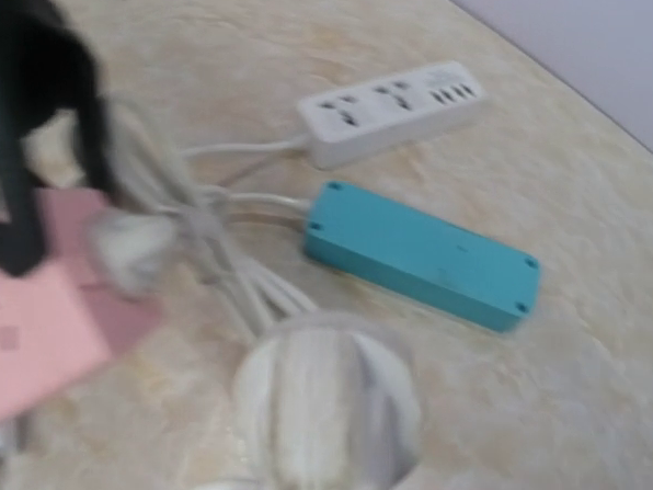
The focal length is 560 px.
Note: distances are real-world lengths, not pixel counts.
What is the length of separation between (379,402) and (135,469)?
0.874 ft

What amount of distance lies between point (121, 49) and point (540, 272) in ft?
1.30

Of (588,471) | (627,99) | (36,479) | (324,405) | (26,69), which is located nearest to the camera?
(324,405)

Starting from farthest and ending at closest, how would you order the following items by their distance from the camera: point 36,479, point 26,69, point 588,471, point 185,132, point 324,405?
1. point 185,132
2. point 588,471
3. point 36,479
4. point 26,69
5. point 324,405

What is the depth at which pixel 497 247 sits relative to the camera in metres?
0.37

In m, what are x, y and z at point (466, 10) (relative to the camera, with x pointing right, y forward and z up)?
(0.151, 0.567, 0.252)

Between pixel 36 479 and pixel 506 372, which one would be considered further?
pixel 506 372

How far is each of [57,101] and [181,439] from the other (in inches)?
7.93

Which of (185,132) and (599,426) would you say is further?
(185,132)

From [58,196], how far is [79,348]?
4.7 cm

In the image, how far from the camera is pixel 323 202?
37.2 centimetres

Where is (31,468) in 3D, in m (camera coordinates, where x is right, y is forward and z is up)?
(-0.170, 0.287, -0.130)

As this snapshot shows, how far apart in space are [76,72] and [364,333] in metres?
0.18

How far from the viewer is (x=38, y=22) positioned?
0.17 m

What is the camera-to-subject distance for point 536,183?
1.470 ft

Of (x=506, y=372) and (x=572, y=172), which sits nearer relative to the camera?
(x=506, y=372)

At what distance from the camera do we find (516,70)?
0.52 meters

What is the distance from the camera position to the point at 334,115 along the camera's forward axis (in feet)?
1.37

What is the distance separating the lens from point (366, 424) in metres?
0.08

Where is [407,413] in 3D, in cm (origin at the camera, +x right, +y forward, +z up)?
(1.3, 8.5, -2.6)

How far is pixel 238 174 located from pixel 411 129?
0.463 ft

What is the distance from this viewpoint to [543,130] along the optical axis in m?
0.48

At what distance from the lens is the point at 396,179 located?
43.0 cm
